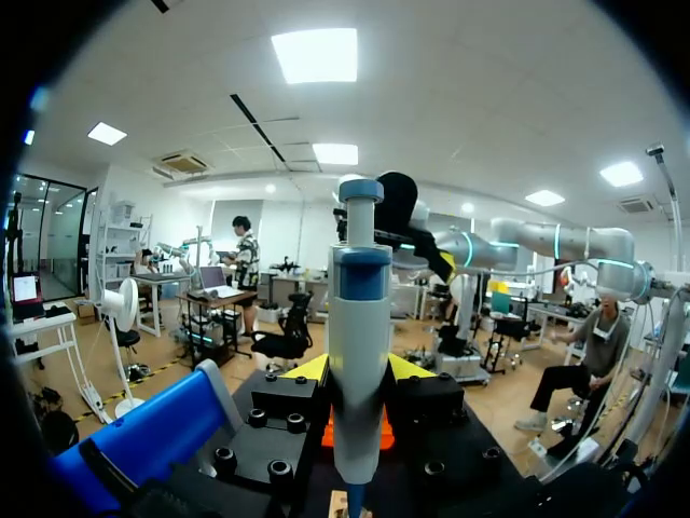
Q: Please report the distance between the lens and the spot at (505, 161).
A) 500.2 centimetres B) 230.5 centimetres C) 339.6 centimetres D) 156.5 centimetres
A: B
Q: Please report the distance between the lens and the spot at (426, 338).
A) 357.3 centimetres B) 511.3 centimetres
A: A
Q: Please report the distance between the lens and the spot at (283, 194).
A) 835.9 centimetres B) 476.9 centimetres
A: B
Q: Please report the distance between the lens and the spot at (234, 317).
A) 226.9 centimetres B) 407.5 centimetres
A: A
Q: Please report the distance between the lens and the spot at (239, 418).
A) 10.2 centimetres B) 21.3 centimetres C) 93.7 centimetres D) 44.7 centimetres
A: B
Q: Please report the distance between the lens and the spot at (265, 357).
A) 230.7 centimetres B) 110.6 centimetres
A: A
